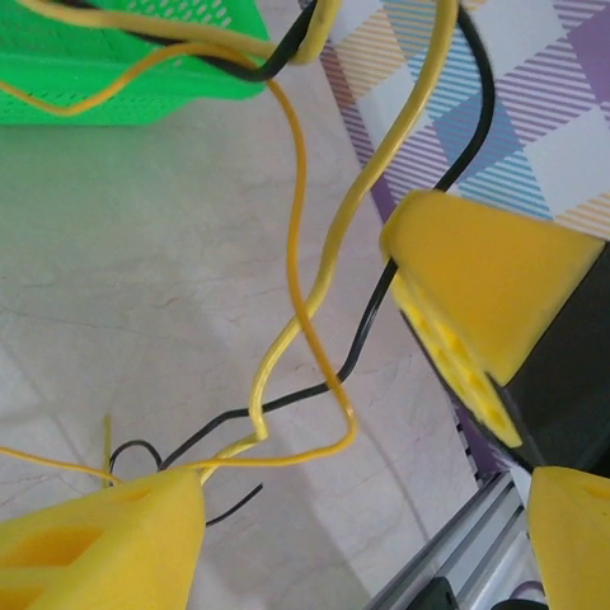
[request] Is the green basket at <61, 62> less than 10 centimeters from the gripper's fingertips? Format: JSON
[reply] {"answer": false}
